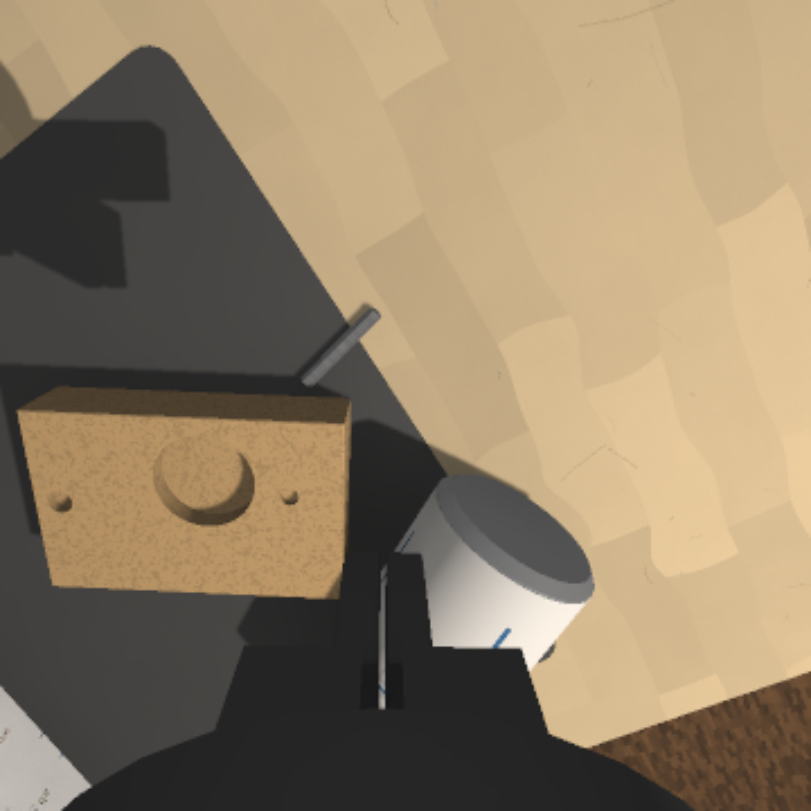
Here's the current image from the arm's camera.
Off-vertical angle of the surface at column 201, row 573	90 deg
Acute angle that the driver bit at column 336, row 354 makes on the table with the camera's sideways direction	44 deg
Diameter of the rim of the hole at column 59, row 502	0.009m
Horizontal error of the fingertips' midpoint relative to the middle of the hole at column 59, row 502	0.132m
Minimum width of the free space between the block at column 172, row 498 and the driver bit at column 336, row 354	0.005m
